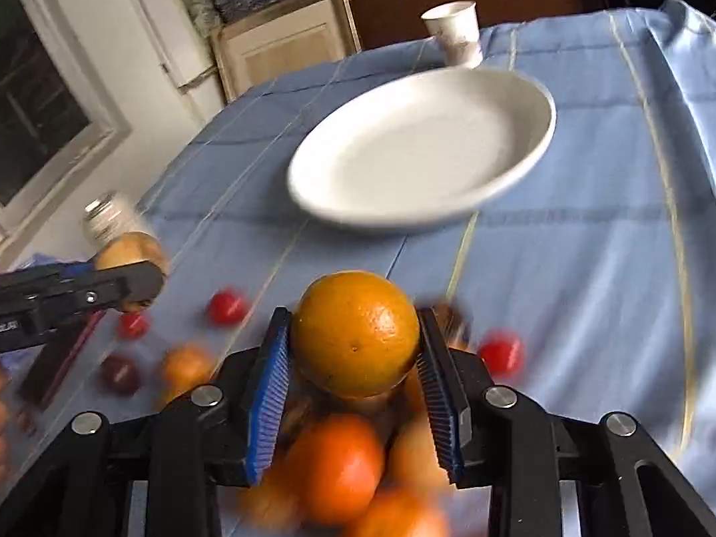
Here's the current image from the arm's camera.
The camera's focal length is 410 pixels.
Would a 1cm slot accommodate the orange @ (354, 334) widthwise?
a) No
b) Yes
a
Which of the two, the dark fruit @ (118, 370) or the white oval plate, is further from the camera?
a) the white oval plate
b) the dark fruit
a
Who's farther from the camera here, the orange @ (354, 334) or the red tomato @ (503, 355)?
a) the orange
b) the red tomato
b
